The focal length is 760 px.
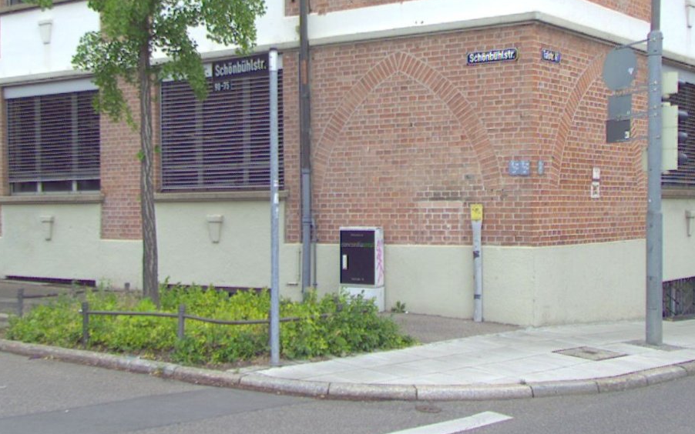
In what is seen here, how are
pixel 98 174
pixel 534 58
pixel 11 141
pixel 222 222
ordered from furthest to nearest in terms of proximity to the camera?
pixel 11 141 → pixel 98 174 → pixel 222 222 → pixel 534 58

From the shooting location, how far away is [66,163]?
14383mm

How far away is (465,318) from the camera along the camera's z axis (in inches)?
430

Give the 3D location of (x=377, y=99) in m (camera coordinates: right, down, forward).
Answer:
(0.43, -1.72, 11.69)

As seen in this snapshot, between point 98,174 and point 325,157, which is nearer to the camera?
point 325,157

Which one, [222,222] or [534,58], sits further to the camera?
[222,222]

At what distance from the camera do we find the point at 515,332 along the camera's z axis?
395 inches

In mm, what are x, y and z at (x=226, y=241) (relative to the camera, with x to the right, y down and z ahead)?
(-2064, 401, 12797)

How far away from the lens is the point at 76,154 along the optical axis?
17.7 meters

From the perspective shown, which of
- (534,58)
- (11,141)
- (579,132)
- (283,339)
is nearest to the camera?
(283,339)

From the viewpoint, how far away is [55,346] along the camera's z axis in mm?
7875

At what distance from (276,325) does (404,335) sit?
1701 millimetres

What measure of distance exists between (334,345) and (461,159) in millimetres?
4157

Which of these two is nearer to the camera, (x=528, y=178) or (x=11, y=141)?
(x=528, y=178)

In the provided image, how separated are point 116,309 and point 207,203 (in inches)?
174

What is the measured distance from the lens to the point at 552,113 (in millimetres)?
11094

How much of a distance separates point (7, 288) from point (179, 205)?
355 centimetres

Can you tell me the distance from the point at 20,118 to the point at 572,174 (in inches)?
449

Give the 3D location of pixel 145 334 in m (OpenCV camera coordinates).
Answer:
(-2.13, 1.19, 7.86)

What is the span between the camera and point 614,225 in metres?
12.5

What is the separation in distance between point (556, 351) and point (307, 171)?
4.89 metres

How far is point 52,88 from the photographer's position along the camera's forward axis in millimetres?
14434

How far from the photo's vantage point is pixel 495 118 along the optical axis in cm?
1100
